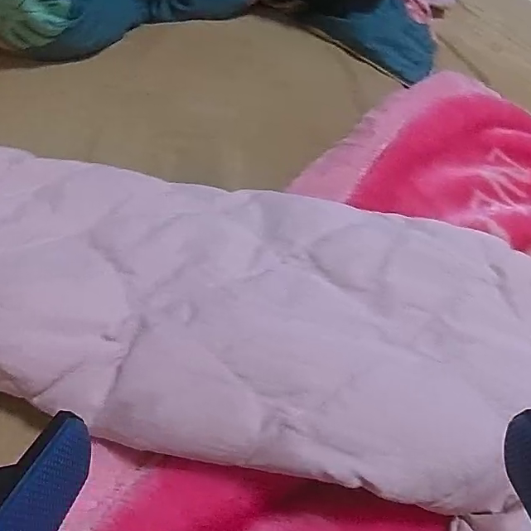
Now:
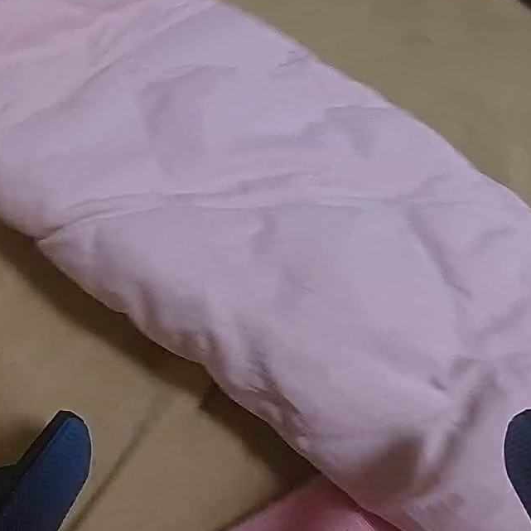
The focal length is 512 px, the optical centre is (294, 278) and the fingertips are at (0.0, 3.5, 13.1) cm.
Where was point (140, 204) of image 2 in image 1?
out of view
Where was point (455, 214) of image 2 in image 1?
[127, 223]
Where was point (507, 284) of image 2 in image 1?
[170, 256]
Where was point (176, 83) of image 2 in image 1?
out of view
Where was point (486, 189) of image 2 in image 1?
[176, 194]
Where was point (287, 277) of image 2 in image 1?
out of view
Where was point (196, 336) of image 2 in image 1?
out of view
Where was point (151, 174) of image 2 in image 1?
out of view
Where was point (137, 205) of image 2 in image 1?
out of view
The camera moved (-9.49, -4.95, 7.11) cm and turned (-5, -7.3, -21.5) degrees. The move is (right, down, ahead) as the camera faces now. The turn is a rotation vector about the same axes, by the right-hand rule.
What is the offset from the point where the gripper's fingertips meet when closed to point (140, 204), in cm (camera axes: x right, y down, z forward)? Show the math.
In image 1: out of view, so can't triangulate
Depth ≈ 13.9 cm
Right of the camera = (x − centre x) × depth / focal length = (140 − 294) × 13.9 / 512 = -4.2 cm
Down from the camera = (y − centre y) × depth / focal length = (204 − 278) × 13.9 / 512 = -2.0 cm
From the fingertips = (right, down, depth) − fingertips = (-4.2, -2.0, 13.9) − (0.0, 3.5, 13.1) = (-4.2, -5.5, 0.8) cm
Between the fingers? no
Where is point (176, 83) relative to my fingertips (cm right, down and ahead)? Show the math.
In image 1: out of view, so can't triangulate
Depth ≈ 16.7 cm
Right of the camera ≈ -4.1 cm
Down from the camera ≈ -6.9 cm
From the fingertips = (right, down, depth) − fingertips = (-4.1, -6.9, 16.7) − (0.0, 3.5, 13.1) = (-4.1, -10.4, 3.6) cm
Between the fingers? no
